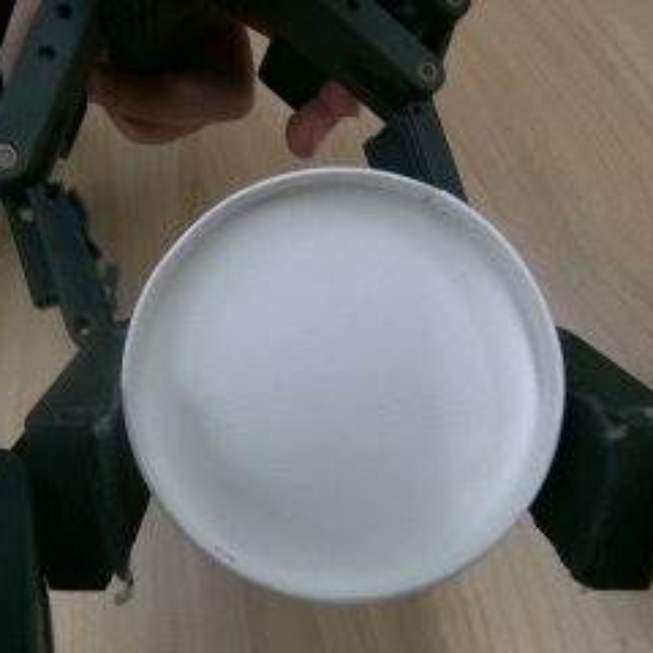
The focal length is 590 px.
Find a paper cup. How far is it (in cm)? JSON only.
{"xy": [346, 374], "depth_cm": 7.8}
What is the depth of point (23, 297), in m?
0.298
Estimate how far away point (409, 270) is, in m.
0.079
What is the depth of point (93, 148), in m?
0.350
